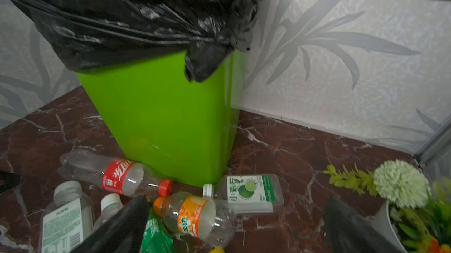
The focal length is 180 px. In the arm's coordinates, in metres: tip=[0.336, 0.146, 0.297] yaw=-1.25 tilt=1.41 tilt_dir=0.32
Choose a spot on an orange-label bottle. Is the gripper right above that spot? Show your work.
Orange-label bottle: pixel (189, 213)
Going straight down, the gripper lands: below the picture
Error right in the picture ≈ -0.064 m
Error up in the picture ≈ 0.091 m
Picture right, in the arm's axes = (cos(yaw), sin(yaw)) = (cos(-1.25), sin(-1.25)) = (0.315, -0.949)
Picture up, in the arm's axes = (-sin(yaw), cos(yaw)) = (0.949, 0.315)
Move = error right × picture right + error up × picture up = -0.064 × (0.315, -0.949) + 0.091 × (0.949, 0.315) = (0.066, 0.089) m
Target = tip + move = (0.336, 0.146) + (0.066, 0.089) = (0.402, 0.235) m
Length of the move = √(0.066² + 0.089²) = 0.111 m
Lined up (within 0.02 m)? 0.111 ≥ 0.02, so no
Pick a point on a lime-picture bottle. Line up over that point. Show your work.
Lime-picture bottle: pixel (252, 192)
Going straight down, the gripper lands: below the picture
Error right in the picture ≈ 0.048 m
Error up in the picture ≈ 0.141 m
Picture right, in the arm's axes = (cos(yaw), sin(yaw)) = (cos(-1.25), sin(-1.25)) = (0.315, -0.949)
Picture up, in the arm's axes = (-sin(yaw), cos(yaw)) = (0.949, 0.315)
Move = error right × picture right + error up × picture up = 0.048 × (0.315, -0.949) + 0.141 × (0.949, 0.315) = (0.149, -0.001) m
Target = tip + move = (0.336, 0.146) + (0.149, -0.001) = (0.485, 0.145) m
Length of the move = √(0.149² + (-0.001)²) = 0.149 m
Already lined up (within 0.02 m)? 0.149 ≥ 0.02, so no
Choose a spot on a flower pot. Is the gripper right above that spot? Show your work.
Flower pot: pixel (381, 220)
Going straight down, the gripper lands: below the picture
Error right in the picture ≈ 0.232 m
Error up in the picture ≈ 0.070 m
Picture right, in the arm's axes = (cos(yaw), sin(yaw)) = (cos(-1.25), sin(-1.25)) = (0.315, -0.949)
Picture up, in the arm's axes = (-sin(yaw), cos(yaw)) = (0.949, 0.315)
Move = error right × picture right + error up × picture up = 0.232 × (0.315, -0.949) + 0.070 × (0.949, 0.315) = (0.140, -0.198) m
Target = tip + move = (0.336, 0.146) + (0.140, -0.198) = (0.476, -0.052) m
Length of the move = √(0.140² + (-0.198)²) = 0.242 m
Lined up (within 0.02 m)? 0.242 ≥ 0.02, so no
